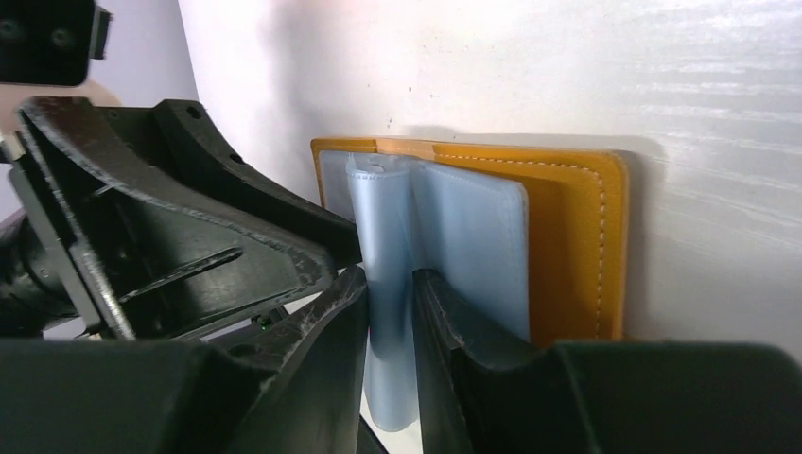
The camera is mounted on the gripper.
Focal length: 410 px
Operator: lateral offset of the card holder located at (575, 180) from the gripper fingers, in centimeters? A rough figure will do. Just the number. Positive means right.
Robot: +4
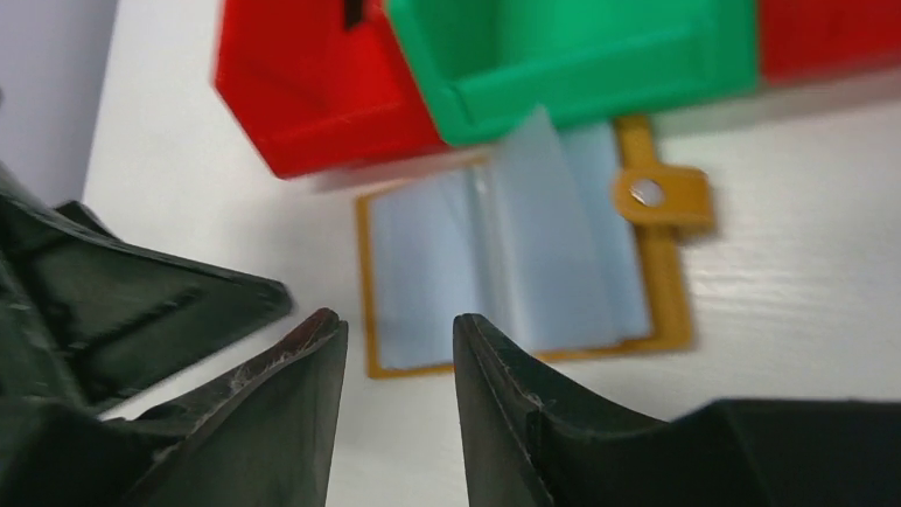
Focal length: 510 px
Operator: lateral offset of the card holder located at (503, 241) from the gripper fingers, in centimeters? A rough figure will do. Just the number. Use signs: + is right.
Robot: +5
